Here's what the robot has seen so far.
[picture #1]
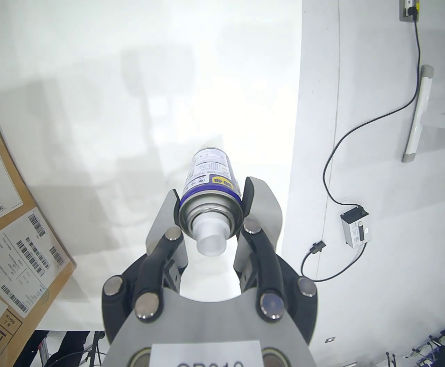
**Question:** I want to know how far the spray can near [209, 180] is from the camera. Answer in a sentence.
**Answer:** In this image, the depth of the spray can near [209, 180] is roughly 0.112 m.

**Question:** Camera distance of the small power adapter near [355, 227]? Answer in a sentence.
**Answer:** The range from the camera to the small power adapter near [355, 227] is 0.939 m.

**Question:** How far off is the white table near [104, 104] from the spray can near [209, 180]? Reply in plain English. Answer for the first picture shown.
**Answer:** Straight-line distance, the spray can near [209, 180] to the white table near [104, 104]: 0.156 m.

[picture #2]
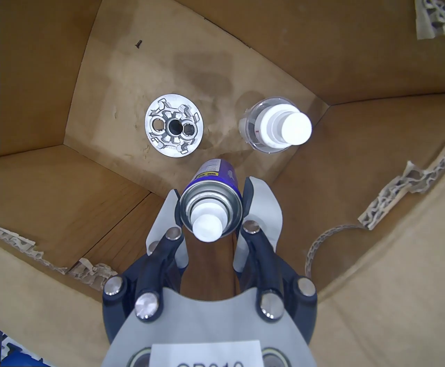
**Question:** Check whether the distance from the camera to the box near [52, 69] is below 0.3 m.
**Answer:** Yes.

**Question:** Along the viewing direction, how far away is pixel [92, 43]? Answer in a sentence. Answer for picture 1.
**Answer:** From where the picture was taken, pixel [92, 43] is about 0.148 m away.

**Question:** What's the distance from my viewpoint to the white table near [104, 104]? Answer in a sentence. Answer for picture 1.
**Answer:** The distance from the camera to the white table near [104, 104] is 0.172 m.

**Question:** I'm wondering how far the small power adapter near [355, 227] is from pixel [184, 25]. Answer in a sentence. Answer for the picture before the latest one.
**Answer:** Pixel [184, 25] and the small power adapter near [355, 227] sit about 1.193 m from each other.

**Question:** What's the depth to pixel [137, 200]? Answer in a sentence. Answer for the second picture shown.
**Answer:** The distance from the camera to pixel [137, 200] is 0.225 m.

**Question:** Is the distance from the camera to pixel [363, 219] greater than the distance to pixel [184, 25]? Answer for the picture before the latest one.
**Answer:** Yes.

